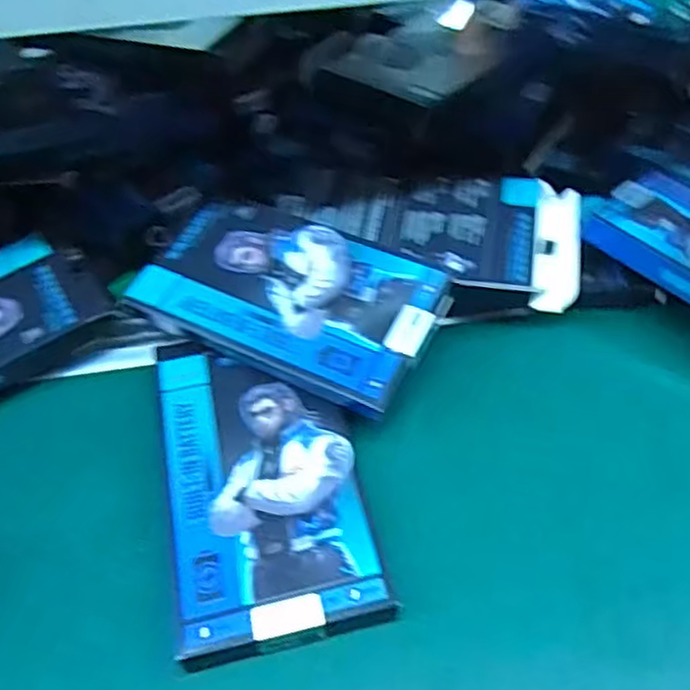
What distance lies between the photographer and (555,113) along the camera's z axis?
1.773 feet

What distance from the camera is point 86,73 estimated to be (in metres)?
0.503

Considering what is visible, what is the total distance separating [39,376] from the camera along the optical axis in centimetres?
40.1

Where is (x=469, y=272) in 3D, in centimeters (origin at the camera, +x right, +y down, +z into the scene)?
(7.2, -4.2, 41.1)

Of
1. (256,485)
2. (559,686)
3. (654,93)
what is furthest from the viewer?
(654,93)

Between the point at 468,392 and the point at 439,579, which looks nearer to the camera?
the point at 439,579

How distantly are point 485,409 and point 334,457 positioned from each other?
0.305 feet

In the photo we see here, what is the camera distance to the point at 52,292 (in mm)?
416

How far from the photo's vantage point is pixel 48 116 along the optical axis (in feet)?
1.570

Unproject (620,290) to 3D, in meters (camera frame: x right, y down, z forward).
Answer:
(0.169, -0.033, 0.436)

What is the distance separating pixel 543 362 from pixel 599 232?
8.4cm

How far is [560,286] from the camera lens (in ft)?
1.363

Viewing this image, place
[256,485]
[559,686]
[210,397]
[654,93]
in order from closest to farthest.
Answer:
[559,686]
[256,485]
[210,397]
[654,93]

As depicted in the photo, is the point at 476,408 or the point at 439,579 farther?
the point at 476,408

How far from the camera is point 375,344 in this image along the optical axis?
0.375m

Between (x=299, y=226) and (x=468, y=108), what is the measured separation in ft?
0.490

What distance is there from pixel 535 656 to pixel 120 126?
41.0 centimetres

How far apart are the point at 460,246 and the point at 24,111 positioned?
0.305 metres

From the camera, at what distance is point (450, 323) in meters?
0.425

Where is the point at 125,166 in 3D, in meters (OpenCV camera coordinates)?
(-0.150, -0.122, 0.487)

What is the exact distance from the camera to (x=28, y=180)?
0.468 m

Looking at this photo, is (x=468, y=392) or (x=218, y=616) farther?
(x=468, y=392)
